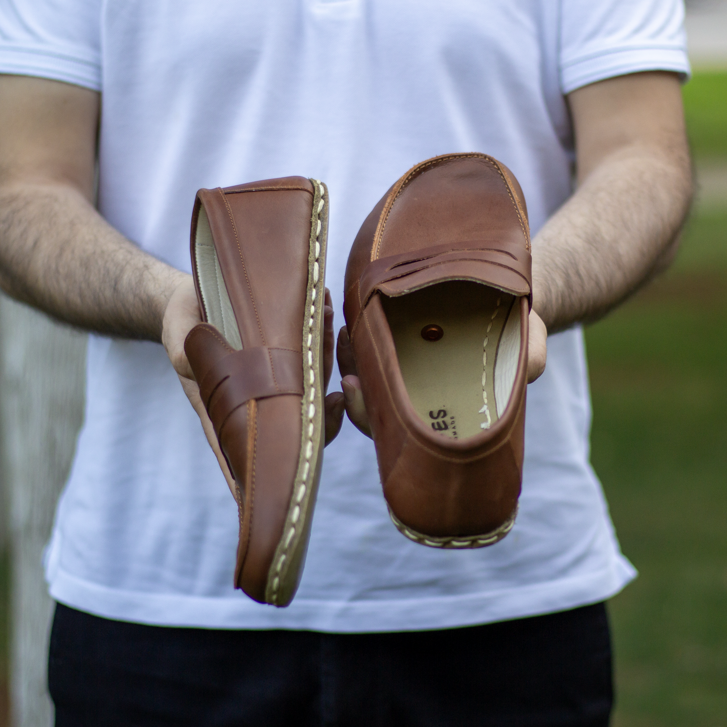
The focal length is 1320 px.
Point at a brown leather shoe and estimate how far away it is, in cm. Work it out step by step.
Pixel: (263, 362)
Endpoints: (257, 182), (274, 604)
Size in pixels = √((274 - 257)² + (604 - 182)²) = 422 px
Real size ≈ 26.1 cm
Distance = focal length × real size / size in pixels = 1320 × 26.1 / 422 = 81.6 cm
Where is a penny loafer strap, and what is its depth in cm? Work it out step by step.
Pixel: (443, 268)
Endpoints: (347, 296), (531, 258)
Size in pixels = √((531 - 347)² + (296 - 258)²) = 188 px
Real size ≈ 11.8 cm
Distance = focal length × real size / size in pixels = 1320 × 11.8 / 188 = 82.9 cm
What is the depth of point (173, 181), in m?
0.984
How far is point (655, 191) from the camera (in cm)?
97.2
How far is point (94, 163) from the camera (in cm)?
104.2
